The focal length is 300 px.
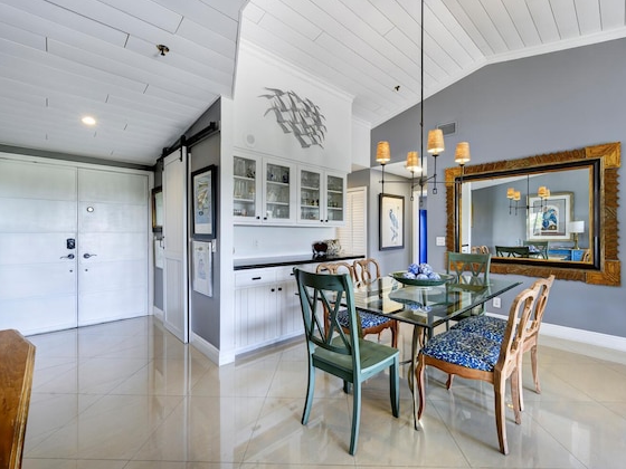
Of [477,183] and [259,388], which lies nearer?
[259,388]

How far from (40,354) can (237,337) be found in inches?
80.4

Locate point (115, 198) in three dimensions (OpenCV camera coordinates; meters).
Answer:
(-2.74, -0.50, 4.28)

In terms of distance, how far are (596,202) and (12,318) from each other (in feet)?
21.7

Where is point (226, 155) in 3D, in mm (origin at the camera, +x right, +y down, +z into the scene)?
(-808, -736, 2857)

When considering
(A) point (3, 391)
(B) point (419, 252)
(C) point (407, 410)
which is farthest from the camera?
(B) point (419, 252)

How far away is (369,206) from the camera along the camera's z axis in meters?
5.32

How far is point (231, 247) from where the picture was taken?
2920 mm

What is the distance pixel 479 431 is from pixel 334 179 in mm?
3138

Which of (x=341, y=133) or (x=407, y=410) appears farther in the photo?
(x=341, y=133)

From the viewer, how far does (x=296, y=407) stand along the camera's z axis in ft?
7.12

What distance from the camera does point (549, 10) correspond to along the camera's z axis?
2891mm

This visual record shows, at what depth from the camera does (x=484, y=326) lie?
90.6 inches

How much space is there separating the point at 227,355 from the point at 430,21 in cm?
396

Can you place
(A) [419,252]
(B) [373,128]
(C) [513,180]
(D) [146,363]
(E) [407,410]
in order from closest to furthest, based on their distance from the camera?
(E) [407,410]
(D) [146,363]
(C) [513,180]
(B) [373,128]
(A) [419,252]

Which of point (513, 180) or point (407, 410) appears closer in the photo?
point (407, 410)

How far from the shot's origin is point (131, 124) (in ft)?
10.3

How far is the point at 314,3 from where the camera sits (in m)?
2.72

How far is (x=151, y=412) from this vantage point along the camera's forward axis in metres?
2.14

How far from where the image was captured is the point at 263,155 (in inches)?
132

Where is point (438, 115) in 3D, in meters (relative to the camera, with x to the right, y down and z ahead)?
(1.82, -1.71, 4.34)

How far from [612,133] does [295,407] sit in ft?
13.3

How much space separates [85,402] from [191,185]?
2106 millimetres
